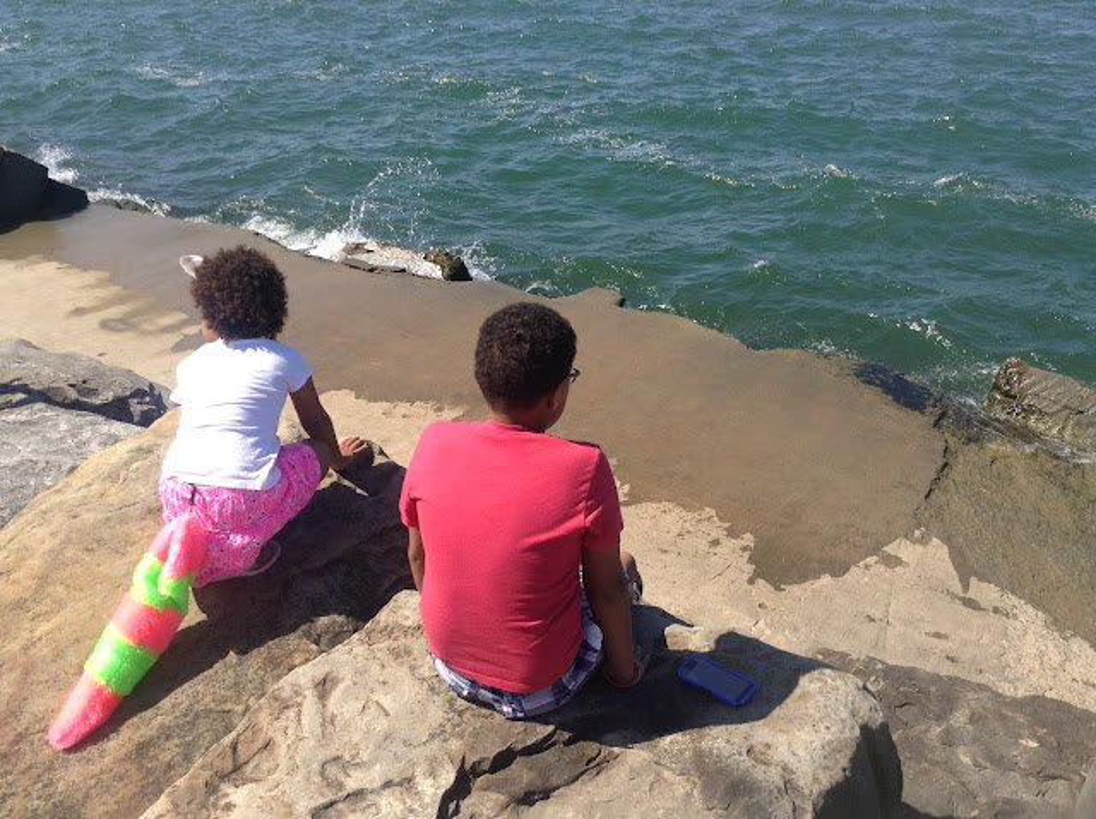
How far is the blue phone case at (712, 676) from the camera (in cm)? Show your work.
Endpoints: (682, 663), (751, 698)
True size ≈ 25.6 cm
Size in the image = √((751 − 682)² + (698 − 663)²) = 77 px
Focal length ≈ 940 px
Distance = focal length × true size / size in the image = 940 × 25.6 / 77 = 312.5 cm
